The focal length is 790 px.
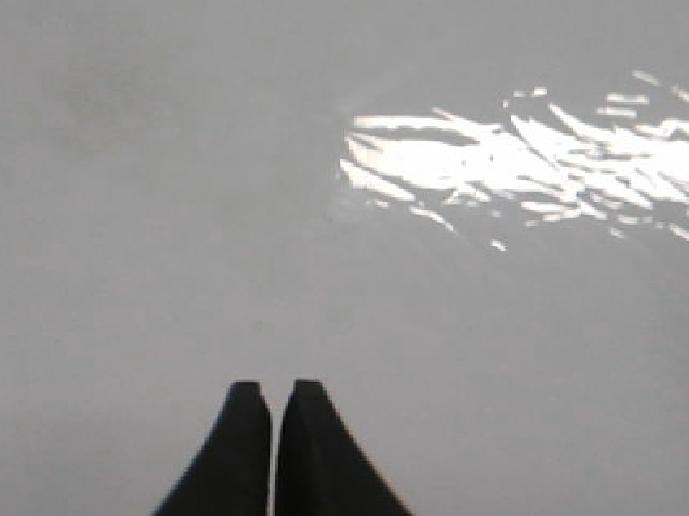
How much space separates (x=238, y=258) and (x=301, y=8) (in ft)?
0.309

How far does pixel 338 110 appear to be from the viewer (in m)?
0.268

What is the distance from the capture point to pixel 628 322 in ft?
0.839

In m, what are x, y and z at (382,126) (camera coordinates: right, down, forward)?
(0.013, -0.044, 0.268)

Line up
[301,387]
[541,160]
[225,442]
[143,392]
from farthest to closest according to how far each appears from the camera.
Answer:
[541,160] > [143,392] > [301,387] > [225,442]

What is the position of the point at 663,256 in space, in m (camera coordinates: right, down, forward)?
(0.101, -0.001, 0.265)

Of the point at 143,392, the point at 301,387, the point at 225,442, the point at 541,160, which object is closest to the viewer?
the point at 225,442

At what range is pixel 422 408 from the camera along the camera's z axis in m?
0.241

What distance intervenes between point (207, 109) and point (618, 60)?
0.144 m

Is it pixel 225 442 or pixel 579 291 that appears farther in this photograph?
pixel 579 291

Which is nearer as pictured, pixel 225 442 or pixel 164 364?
pixel 225 442

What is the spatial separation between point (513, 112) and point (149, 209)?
12.7 cm

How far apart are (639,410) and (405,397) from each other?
69 mm

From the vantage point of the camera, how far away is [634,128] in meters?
0.279

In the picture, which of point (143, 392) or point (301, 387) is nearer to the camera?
point (301, 387)

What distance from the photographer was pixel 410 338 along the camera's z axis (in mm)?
247

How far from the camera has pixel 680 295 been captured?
26.1 cm

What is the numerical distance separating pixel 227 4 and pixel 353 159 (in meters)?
0.073

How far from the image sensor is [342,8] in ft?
0.915

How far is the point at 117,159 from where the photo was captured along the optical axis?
0.254 meters

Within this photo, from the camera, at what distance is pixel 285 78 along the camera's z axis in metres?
0.269

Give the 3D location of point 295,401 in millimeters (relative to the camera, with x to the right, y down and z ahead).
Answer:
(-7, 19, 106)

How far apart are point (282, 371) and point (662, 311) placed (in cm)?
11.9
